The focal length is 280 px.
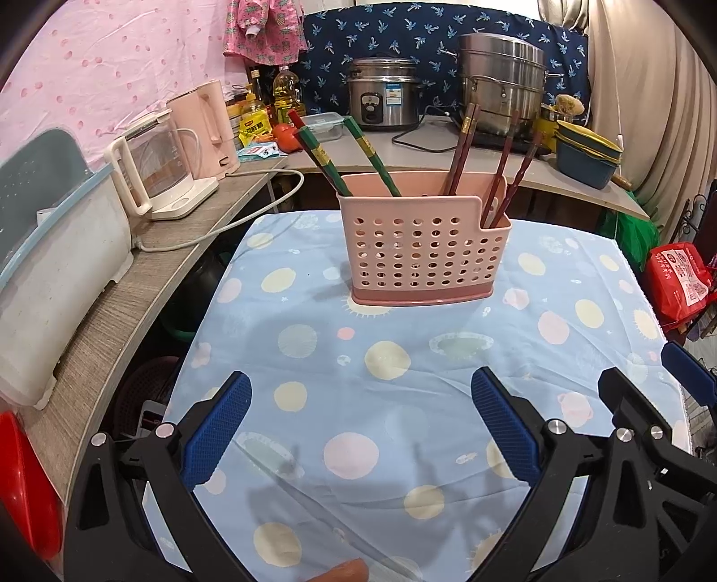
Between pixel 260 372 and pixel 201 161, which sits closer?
pixel 260 372

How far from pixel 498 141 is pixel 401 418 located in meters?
0.773

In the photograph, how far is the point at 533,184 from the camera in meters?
0.521

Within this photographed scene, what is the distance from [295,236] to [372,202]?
25.2 centimetres

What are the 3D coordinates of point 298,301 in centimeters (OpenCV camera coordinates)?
(-7.9, 1.5, 35.2)

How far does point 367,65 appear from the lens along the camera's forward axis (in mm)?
638

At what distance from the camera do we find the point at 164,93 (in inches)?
19.75

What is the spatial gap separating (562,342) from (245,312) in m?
0.412

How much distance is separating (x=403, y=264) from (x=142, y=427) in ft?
2.070

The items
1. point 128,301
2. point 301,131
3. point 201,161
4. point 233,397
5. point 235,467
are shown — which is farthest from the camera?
point 201,161

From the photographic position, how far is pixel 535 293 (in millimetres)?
324

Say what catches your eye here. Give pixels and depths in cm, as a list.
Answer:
- pink perforated utensil holder (425, 255): 28.2 cm
- tabletop (358, 367): 28.1 cm

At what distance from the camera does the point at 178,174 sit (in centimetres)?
43.9

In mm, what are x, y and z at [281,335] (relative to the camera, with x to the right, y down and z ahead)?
(-92, 54, 316)

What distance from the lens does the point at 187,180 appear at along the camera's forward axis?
18.51 inches

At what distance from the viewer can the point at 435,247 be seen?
10.80 inches

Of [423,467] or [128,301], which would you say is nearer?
[423,467]

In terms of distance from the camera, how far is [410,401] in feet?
0.819
